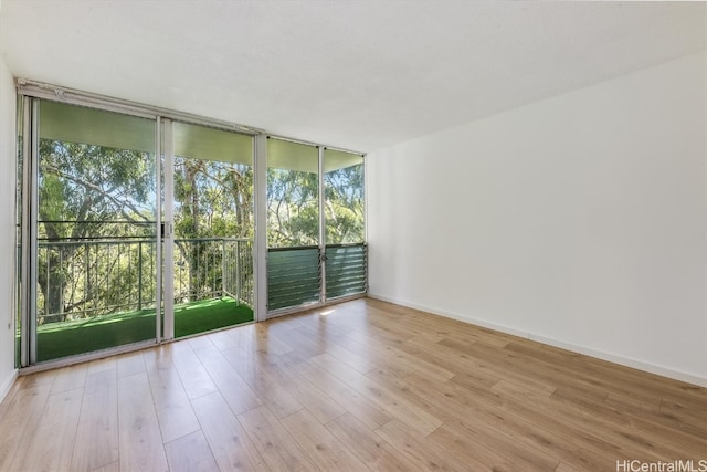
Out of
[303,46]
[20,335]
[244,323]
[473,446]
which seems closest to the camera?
[473,446]

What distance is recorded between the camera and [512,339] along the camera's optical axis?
285 centimetres

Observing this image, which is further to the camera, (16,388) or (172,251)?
(172,251)

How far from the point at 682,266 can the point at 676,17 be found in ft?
5.33

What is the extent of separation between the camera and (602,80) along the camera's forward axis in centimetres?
234

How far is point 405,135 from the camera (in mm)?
3736

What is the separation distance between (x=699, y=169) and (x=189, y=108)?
4178 millimetres

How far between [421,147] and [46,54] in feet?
11.6

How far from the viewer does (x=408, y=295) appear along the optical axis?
409cm

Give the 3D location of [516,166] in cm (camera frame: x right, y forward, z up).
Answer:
(168, 294, 72)

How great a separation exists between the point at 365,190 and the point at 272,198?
162cm

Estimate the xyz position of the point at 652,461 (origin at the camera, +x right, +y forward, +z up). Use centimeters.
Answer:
(141, 135, -107)

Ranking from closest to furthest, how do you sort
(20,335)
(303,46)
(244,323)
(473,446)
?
(473,446) < (303,46) < (20,335) < (244,323)

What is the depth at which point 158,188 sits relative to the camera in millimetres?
2809

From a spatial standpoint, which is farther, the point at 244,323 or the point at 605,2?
the point at 244,323

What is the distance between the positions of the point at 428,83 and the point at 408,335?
2.39m

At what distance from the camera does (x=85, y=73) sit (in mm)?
2135

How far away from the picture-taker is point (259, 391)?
197cm

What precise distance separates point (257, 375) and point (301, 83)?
2345mm

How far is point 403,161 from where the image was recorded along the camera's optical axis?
4.07 m

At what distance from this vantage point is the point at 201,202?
3346 mm

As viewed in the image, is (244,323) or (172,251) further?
(244,323)

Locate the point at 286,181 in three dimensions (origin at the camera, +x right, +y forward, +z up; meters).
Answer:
(-0.91, 3.89, 0.74)
